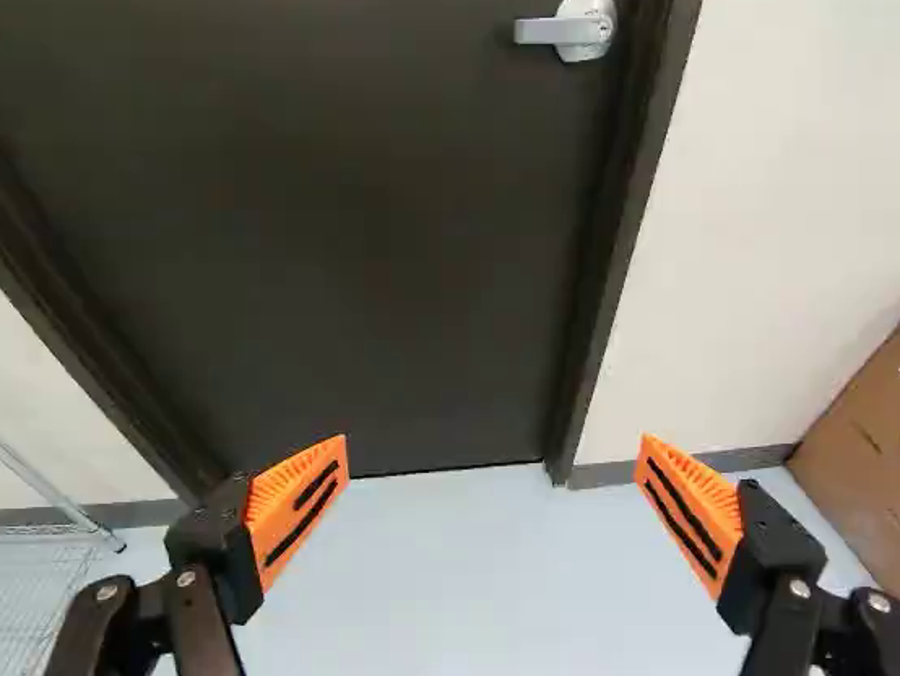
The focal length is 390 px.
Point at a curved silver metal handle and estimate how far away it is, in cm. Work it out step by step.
Pixel: (582, 30)
Edge pixels: (515, 23), (614, 23)
Apparent size = 614 − 515 = 99 px
True size ≈ 12.3 cm
Distance = focal length × true size ÷ apparent size = 390 × 12.3 ÷ 99 = 48.5 cm
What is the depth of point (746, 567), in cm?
11.0
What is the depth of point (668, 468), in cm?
15.3
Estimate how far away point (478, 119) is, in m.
0.593
